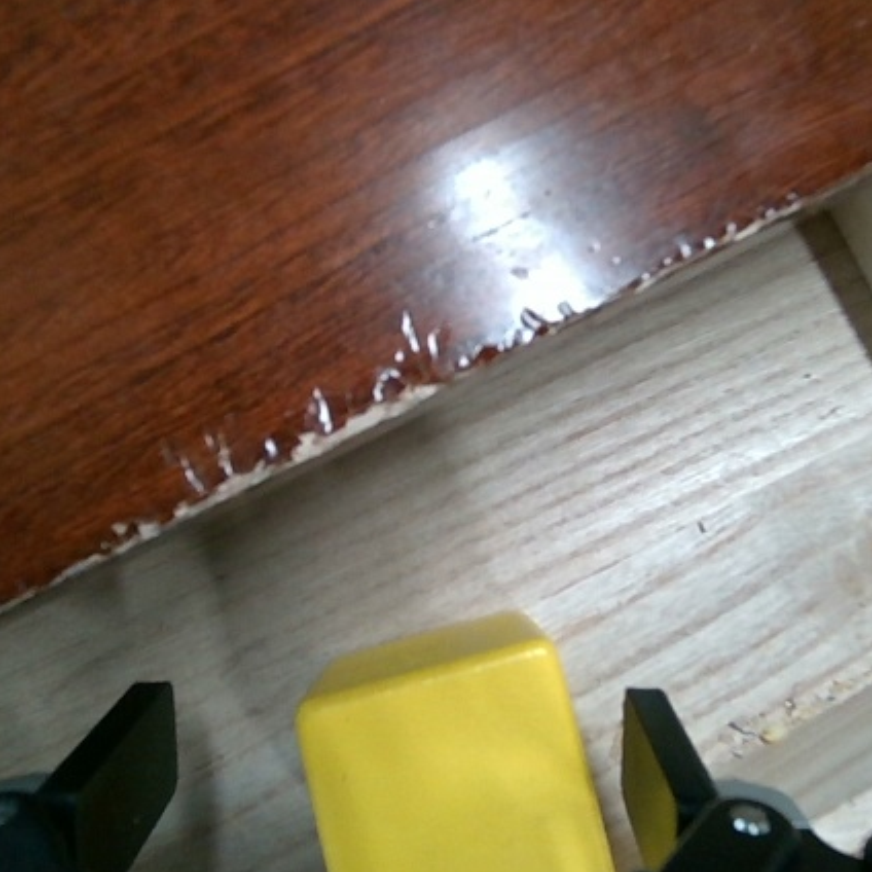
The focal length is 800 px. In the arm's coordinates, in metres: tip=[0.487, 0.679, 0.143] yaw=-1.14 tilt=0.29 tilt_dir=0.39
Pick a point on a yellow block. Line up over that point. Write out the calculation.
Yellow block: pixel (451, 788)
Going straight down, the gripper lands at: (407, 710)
Offset right in the image ≈ 0.009 m
Offset up in the image ≈ -0.010 m
Image right, in the arm's axes = (cos(yaw), sin(yaw)) = (cos(-1.14), sin(-1.14)) = (0.418, -0.909)
Image up, in the arm's axes = (-sin(yaw), cos(yaw)) = (0.909, 0.418)
Move = offset right * image right + offset up * image up = 0.009 * (0.418, -0.909) + (-0.010) * (0.909, 0.418) = (-0.005, -0.012) m
New position = tip + move = (0.487, 0.679) + (-0.005, -0.012) = (0.482, 0.667) m
Distance to move = sqrt((-0.005)^2 + (-0.012)^2) = 0.013 m
Lined up before moving (within 0.02 m)? 0.013 < 0.02, so yes
